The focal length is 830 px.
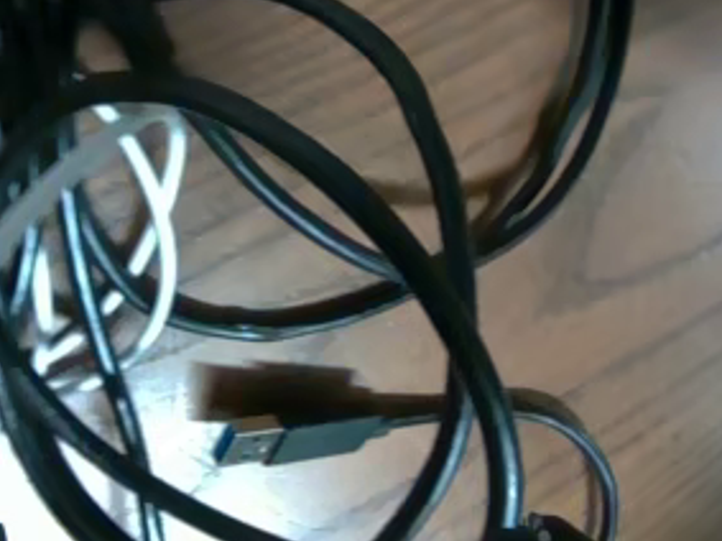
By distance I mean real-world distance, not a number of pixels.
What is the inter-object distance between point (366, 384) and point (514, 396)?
4.8 centimetres

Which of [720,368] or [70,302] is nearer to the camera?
[70,302]

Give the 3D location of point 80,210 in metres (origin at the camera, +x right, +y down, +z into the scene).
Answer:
(-0.054, -0.012, 0.154)

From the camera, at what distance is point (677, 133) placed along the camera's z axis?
0.239 metres

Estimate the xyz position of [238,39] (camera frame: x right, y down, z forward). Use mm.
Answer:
(-25, -47, 168)

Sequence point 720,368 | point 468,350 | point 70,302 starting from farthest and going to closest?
point 720,368 → point 70,302 → point 468,350

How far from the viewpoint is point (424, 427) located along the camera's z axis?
22.2cm

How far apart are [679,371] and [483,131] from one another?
0.111 metres

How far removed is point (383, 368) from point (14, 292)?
3.75 inches

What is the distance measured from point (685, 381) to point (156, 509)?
6.66 inches

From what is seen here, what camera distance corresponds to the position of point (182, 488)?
18.9 centimetres

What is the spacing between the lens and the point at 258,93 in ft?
0.569

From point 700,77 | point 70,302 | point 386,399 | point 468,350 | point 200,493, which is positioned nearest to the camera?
point 468,350

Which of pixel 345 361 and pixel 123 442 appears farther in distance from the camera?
pixel 345 361

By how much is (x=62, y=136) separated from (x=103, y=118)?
13mm

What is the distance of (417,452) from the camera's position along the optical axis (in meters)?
0.223

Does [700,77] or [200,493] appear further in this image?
[700,77]

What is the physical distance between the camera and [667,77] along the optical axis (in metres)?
0.231

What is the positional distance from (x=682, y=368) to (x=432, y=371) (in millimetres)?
93

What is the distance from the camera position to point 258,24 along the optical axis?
0.170 metres

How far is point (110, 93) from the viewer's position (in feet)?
0.433

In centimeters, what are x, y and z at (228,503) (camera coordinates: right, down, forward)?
(-3.2, 5.6, 19.7)

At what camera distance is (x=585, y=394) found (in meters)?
0.248
